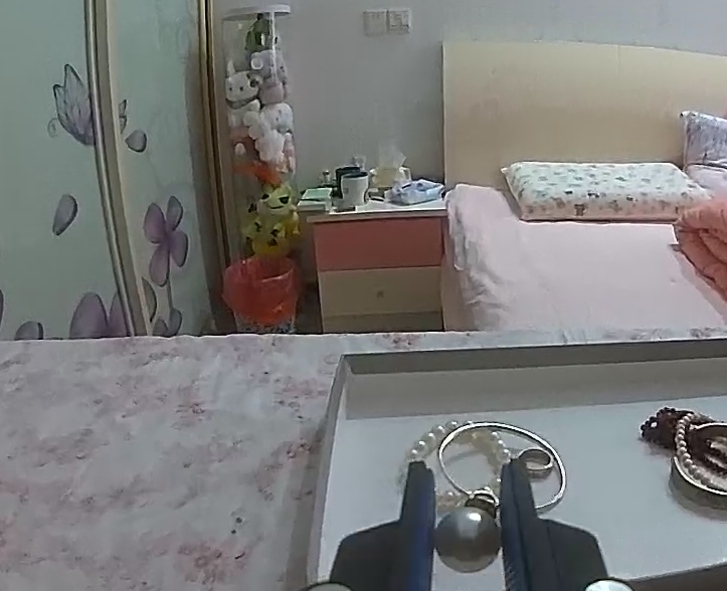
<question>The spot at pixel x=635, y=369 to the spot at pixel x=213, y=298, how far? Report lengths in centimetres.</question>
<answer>207.6 centimetres.</answer>
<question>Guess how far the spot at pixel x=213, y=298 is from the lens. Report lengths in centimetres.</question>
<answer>232.2 centimetres.</answer>
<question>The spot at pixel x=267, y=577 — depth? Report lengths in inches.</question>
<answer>10.6 inches.</answer>
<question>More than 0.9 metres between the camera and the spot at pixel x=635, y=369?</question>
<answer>No.</answer>
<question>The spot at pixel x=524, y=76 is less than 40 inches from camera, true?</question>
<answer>No.</answer>
